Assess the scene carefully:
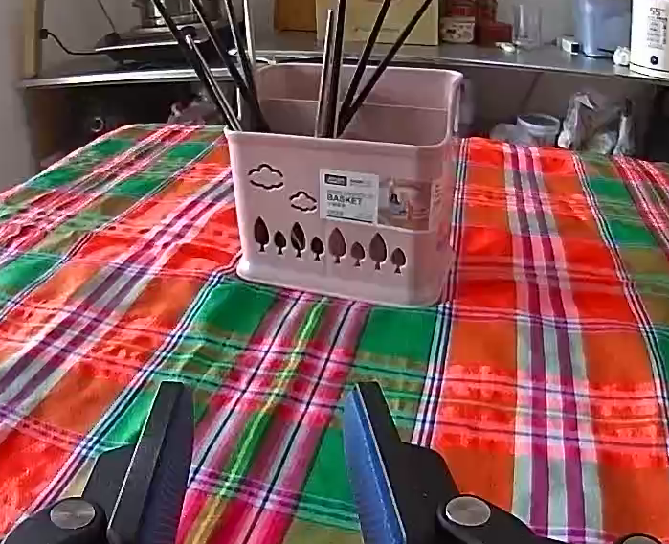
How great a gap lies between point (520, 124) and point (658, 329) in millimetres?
1319

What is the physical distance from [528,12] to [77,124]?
1.332 meters

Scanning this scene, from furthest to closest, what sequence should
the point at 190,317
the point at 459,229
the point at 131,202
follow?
1. the point at 131,202
2. the point at 459,229
3. the point at 190,317

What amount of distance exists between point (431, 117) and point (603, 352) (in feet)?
0.604

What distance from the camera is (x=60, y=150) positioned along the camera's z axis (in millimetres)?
1612

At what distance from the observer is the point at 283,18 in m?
1.623

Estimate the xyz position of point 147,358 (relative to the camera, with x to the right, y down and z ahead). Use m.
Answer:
(-0.111, 0.053, 0.338)

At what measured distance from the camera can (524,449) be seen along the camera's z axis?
27.1 centimetres

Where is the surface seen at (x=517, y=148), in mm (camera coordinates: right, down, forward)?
(224, -146, 681)

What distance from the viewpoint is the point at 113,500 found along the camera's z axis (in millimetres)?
80

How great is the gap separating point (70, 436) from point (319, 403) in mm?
132

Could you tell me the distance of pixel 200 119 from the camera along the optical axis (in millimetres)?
1422

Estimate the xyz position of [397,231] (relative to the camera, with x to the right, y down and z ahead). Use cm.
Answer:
(4.0, -2.5, 36.8)

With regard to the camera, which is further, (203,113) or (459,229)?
(203,113)

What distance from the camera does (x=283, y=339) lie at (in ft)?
1.160

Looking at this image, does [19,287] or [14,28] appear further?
[14,28]

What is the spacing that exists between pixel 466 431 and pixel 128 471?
0.226 m

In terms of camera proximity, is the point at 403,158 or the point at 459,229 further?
the point at 459,229

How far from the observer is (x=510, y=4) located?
1517mm

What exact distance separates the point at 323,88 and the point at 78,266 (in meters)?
0.233

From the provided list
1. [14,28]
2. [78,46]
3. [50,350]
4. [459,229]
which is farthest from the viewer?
[78,46]

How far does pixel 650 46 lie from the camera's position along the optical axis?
3.623ft

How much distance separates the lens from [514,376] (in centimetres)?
31.8
